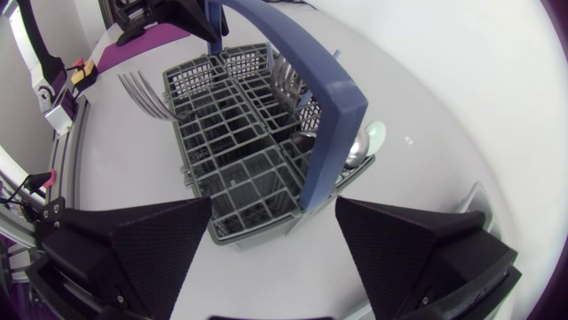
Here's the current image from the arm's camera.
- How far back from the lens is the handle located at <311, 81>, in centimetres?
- approx. 7.7 cm
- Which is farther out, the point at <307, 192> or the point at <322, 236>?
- the point at <322, 236>
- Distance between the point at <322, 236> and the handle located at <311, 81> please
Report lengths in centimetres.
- approx. 21.7 cm
